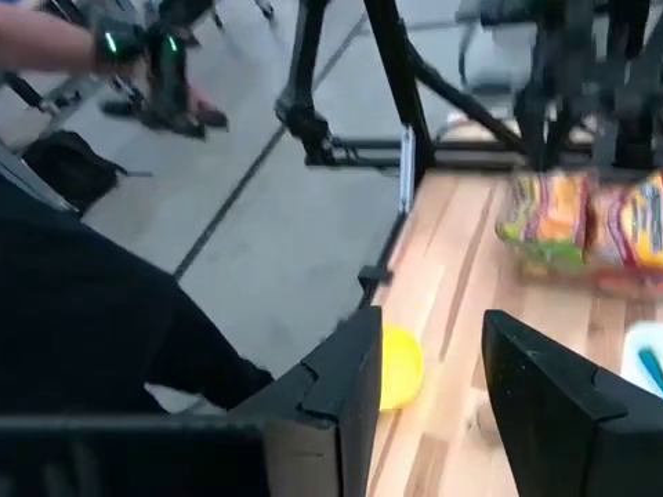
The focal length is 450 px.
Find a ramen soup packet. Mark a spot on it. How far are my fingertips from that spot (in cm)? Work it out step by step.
Where the fingertips would meet: pixel (436, 327), depth ≈ 10.9 cm
Ramen soup packet: pixel (544, 216), depth ≈ 58.6 cm
Forward = object depth - fingertip depth = 58.6 - 10.9 = 47.7 cm
Right of the fingertips ≈ 18.7 cm
Down from the fingertips ≈ -6.5 cm
Straight-line distance = sqrt(forward^2 + right^2 + down^2) = sqrt(47.7^2 + 18.7^2 + (-6.5)^2) = 51.6 cm
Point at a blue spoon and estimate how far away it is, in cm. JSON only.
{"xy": [648, 358], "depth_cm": 52.7}
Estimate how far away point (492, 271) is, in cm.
69.7
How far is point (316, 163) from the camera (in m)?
0.975
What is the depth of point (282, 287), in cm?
184.5
